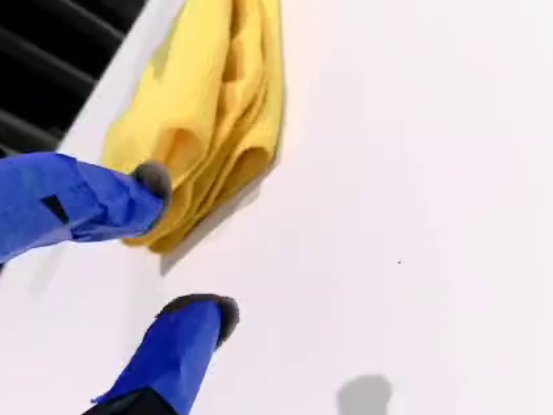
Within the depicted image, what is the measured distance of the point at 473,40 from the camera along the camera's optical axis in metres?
0.21

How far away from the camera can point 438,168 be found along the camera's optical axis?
196 mm

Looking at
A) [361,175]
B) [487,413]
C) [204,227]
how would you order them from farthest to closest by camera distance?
[204,227] > [361,175] > [487,413]

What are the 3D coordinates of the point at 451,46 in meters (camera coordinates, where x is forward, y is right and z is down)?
(0.219, 0.062, -0.057)

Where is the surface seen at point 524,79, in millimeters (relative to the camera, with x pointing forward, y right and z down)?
(184, 75, -38)

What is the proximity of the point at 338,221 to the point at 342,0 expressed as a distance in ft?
0.44

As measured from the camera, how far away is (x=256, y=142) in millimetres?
290

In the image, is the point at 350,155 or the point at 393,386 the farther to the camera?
the point at 350,155

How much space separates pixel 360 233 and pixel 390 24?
0.326 feet

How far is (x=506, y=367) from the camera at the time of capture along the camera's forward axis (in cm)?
14.6

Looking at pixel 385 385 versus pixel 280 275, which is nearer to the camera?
pixel 385 385

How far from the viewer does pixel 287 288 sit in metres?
0.23

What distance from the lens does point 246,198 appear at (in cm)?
29.7

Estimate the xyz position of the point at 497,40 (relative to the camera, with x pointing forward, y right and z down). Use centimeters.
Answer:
(20.2, 7.2, -5.5)

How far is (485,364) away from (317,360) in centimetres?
6.5

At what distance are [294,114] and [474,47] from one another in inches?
4.07

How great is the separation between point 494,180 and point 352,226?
0.187 feet

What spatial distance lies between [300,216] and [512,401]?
0.13 metres

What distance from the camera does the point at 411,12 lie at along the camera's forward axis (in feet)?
0.82

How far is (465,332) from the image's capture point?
16.0 cm

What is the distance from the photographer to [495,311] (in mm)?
155

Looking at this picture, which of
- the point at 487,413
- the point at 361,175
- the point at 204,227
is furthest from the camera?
the point at 204,227

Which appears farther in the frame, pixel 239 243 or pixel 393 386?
pixel 239 243
